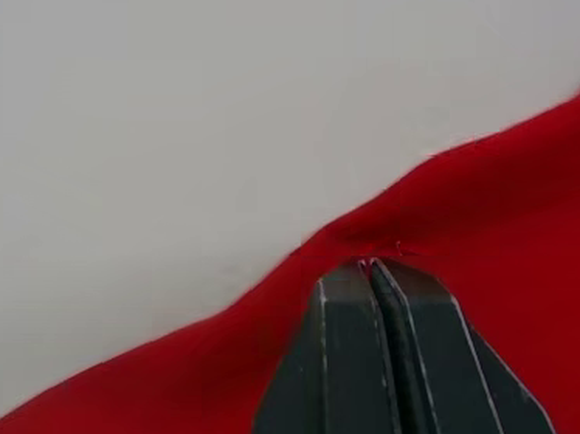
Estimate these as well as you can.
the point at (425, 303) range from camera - 7 centimeters
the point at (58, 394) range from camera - 10 centimeters
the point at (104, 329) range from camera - 11 centimeters
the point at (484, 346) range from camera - 7 centimeters
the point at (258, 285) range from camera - 10 centimeters
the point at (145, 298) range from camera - 11 centimeters
